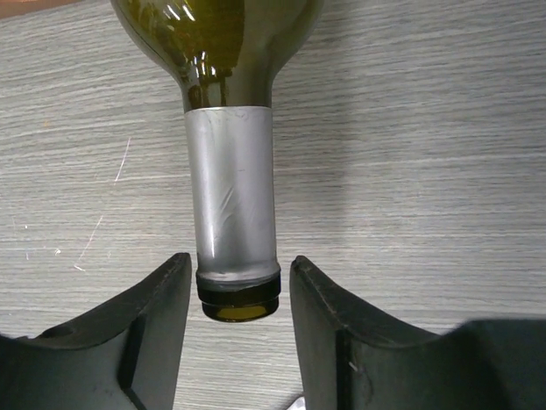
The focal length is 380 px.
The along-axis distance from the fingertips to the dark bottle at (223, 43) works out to 3.5 centimetres.
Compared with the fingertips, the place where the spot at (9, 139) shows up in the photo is higher.
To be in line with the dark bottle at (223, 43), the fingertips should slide 0.4 centimetres left.
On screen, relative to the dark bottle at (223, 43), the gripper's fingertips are lower.
